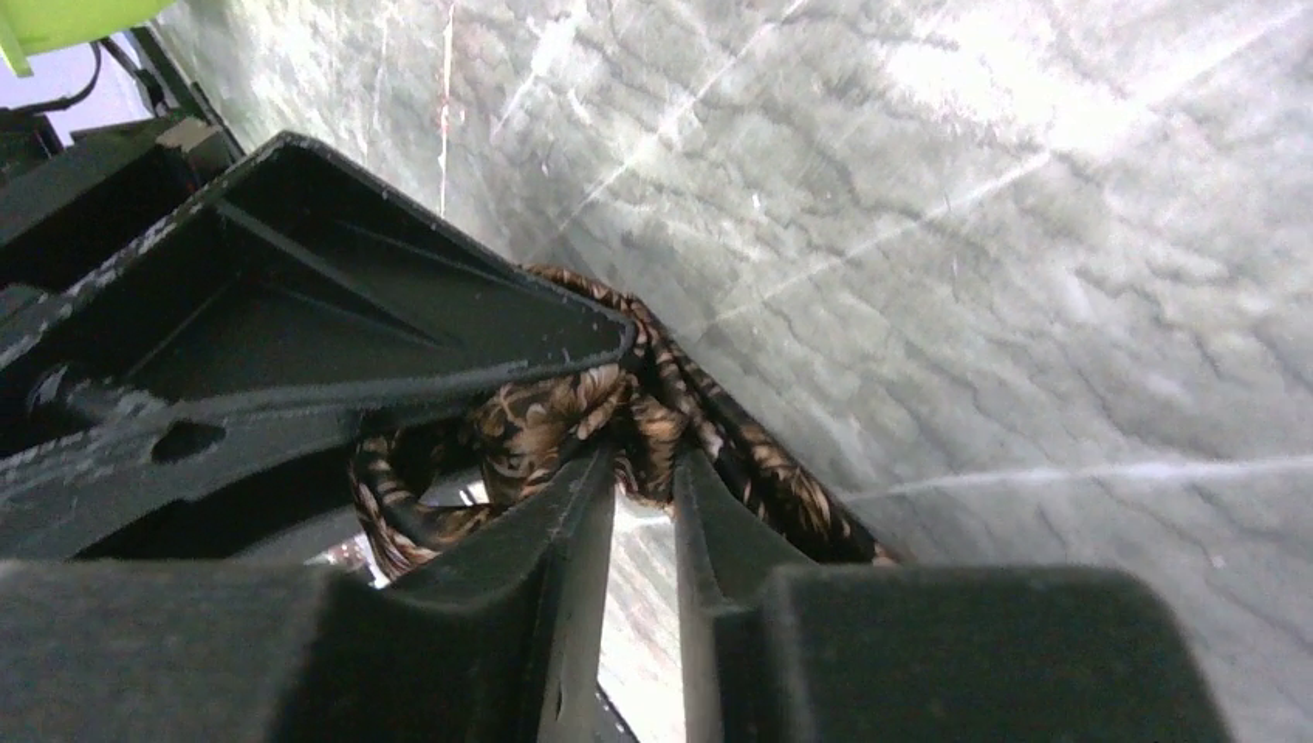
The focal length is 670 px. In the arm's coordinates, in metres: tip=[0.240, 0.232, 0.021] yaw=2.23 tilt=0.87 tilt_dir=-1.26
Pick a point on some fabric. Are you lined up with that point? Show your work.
Fabric: pixel (649, 401)
Going straight down, the gripper lands at: (684, 428)
Offset right in the picture ≈ 0.001 m
Offset up in the picture ≈ 0.014 m
Picture right, in the arm's axes = (cos(yaw), sin(yaw)) = (cos(2.23), sin(2.23)) = (-0.612, 0.790)
Picture up, in the arm's axes = (-sin(yaw), cos(yaw)) = (-0.790, -0.612)
Move = offset right · picture right + offset up · picture up = 0.001 · (-0.612, 0.790) + 0.014 · (-0.790, -0.612) = (-0.012, -0.008) m
New position = tip + move = (0.240, 0.232) + (-0.012, -0.008) = (0.228, 0.224) m
Length of the move = √((-0.012)² + (-0.008)²) = 0.014 m
Lined up (within 0.02 m)? 0.014 < 0.02, so yes
